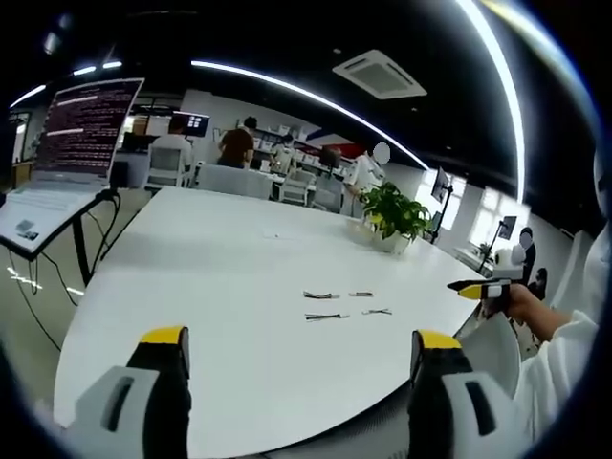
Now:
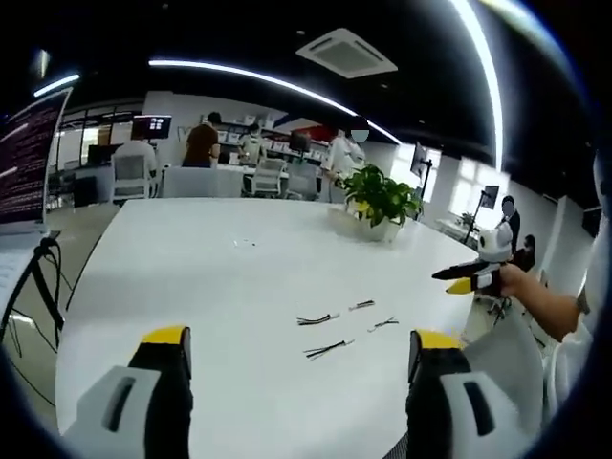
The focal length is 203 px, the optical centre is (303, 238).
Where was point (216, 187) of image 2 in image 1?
[247, 189]
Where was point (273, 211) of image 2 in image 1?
[296, 215]
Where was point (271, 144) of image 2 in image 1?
[302, 157]
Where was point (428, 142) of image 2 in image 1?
[454, 169]
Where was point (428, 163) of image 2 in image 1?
[449, 188]
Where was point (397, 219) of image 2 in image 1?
[408, 234]
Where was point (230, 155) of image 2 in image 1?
[262, 162]
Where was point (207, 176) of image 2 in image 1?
[239, 176]
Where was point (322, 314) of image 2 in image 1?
[325, 292]
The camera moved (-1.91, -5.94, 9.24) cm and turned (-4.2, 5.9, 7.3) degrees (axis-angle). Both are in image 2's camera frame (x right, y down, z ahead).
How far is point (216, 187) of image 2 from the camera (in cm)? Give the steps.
In image 1: (247, 189)
Lens distortion: too large to triangulate
Depth by eye ≈ 104.8 cm
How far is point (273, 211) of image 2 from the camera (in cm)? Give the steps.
In image 1: (296, 215)
Lens distortion: small
With the camera's turn undone = (296, 215) rotated by (4.2, -5.9, -7.3) degrees = (271, 202)
Parallax in y = 202 - 211 = -9 px, too small to triangulate
Depth by eye ≈ 99.6 cm
